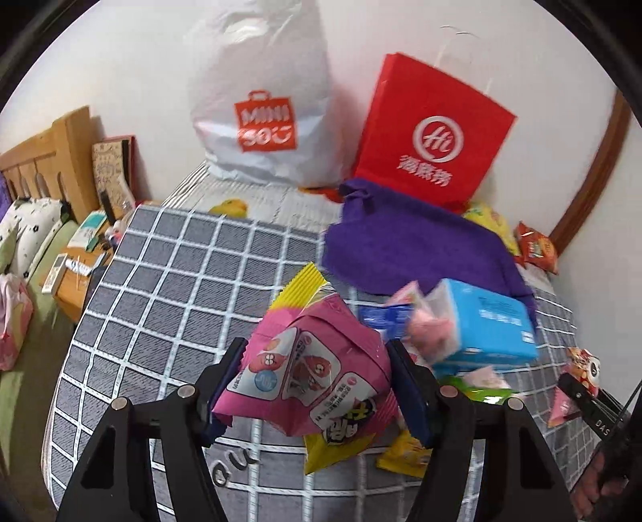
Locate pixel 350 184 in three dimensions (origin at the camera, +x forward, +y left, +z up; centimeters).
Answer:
(37.0, -5.3, 15.1)

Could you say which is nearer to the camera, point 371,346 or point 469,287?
point 371,346

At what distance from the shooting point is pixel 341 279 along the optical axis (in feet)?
0.92

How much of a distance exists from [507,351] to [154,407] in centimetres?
30.1

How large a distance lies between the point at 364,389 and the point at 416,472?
0.494ft

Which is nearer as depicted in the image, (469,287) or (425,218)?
(469,287)

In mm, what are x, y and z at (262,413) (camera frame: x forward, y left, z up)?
(70, 18, -44)

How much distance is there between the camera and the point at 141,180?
0.54m

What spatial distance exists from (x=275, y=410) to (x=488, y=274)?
1.419 feet

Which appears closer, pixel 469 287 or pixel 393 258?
pixel 469 287

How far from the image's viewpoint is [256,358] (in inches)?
2.98

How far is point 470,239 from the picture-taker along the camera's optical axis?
0.41m

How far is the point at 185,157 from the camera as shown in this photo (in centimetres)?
49.9

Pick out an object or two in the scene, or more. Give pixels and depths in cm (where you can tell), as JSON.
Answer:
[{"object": "pink snack bag", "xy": [309, 374], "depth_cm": 8.6}, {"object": "yellow packet", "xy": [305, 285]}, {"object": "checked grey bedspread", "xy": [161, 281], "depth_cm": 22.8}]

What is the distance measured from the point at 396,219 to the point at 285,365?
37.5cm

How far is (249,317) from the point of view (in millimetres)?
230

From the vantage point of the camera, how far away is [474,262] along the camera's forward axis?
0.38 m

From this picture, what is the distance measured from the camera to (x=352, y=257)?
0.26m
